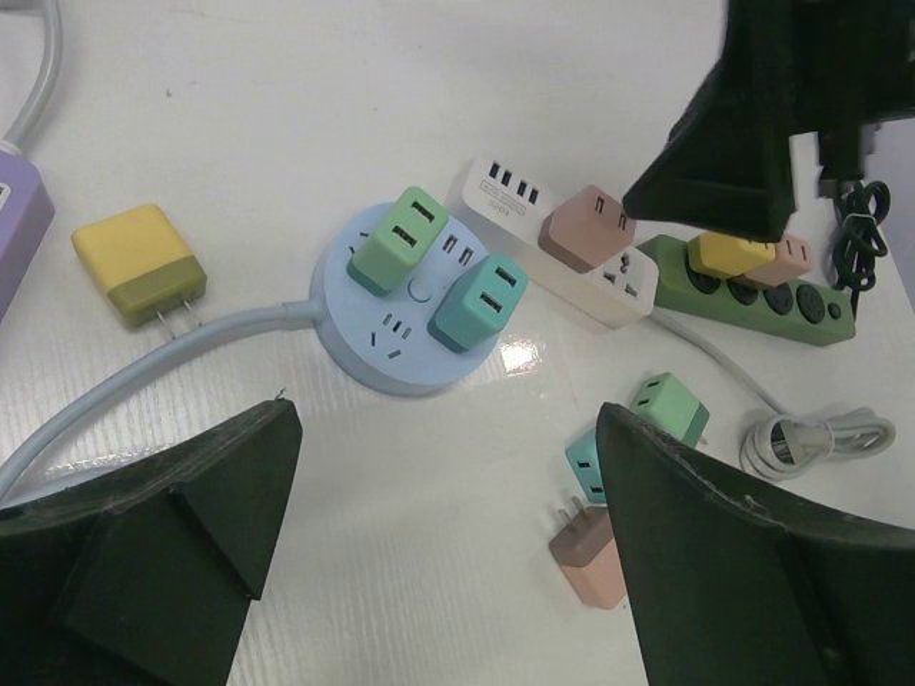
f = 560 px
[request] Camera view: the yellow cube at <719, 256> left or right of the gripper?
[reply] right
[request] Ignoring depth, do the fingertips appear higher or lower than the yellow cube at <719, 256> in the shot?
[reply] lower
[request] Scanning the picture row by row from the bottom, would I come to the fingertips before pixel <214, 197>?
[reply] yes
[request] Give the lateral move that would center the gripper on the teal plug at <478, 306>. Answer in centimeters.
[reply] right 1.0 cm
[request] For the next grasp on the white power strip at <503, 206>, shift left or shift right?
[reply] right
